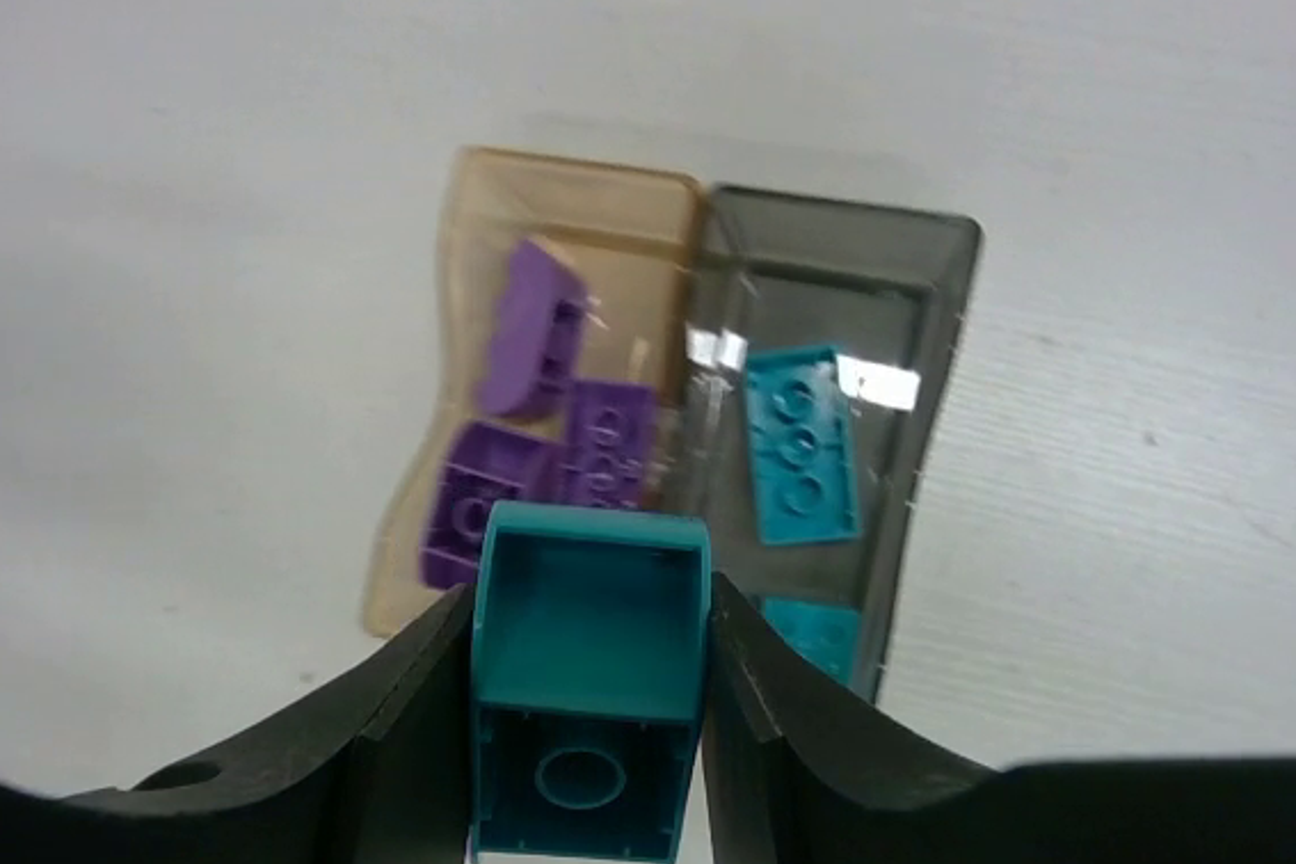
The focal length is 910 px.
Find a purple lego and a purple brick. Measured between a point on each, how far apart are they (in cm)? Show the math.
Purple lego: at (540, 312), depth ≈ 31.0 cm
Purple brick: at (611, 414), depth ≈ 31.3 cm
Offset in the image plane ≈ 4.3 cm
Depth offset = 31.3 - 31.0 = 0.3 cm
Distance = sqrt(offset in the image plane^2 + depth offset^2) = sqrt(4.3^2 + 0.3^2) = 4.3 cm
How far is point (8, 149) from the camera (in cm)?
40.8
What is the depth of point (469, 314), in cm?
35.3
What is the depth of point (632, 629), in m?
0.13
